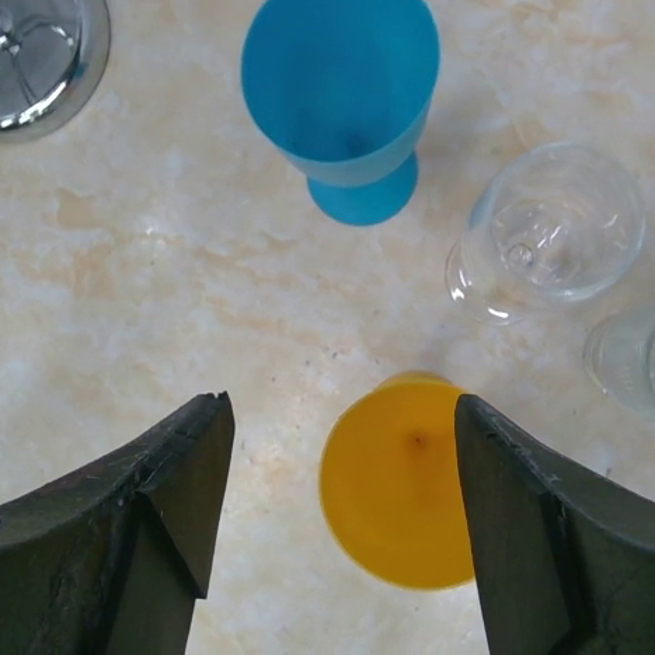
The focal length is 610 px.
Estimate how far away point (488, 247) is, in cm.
23.5
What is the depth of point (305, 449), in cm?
40.8
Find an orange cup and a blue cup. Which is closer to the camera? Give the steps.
Orange cup: at (392, 504), depth ≈ 24.2 cm
Blue cup: at (342, 44), depth ≈ 28.3 cm
Compare the depths: 24.2 < 28.3
Answer: orange cup
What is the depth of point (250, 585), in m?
0.409
